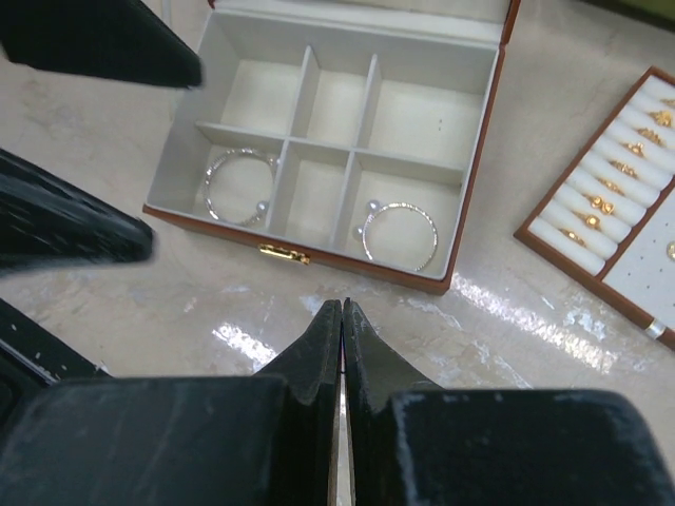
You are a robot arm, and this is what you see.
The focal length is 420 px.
The spot at pixel (103,166) lies at roughly 388 millimetres from the camera.
The spot at pixel (339,475) lies at roughly 309 millimetres from the camera.
The spot at pixel (216,458) lies at roughly 30 millimetres from the camera.
The spot at pixel (368,220) lies at roughly 334 millimetres from the camera.
The spot at pixel (601,348) lies at roughly 295 millimetres from the camera.
The spot at pixel (256,241) lies at roughly 292 millimetres from the camera.
The spot at pixel (216,458) lies at a distance from the spot at pixel (103,166) of about 432 millimetres.
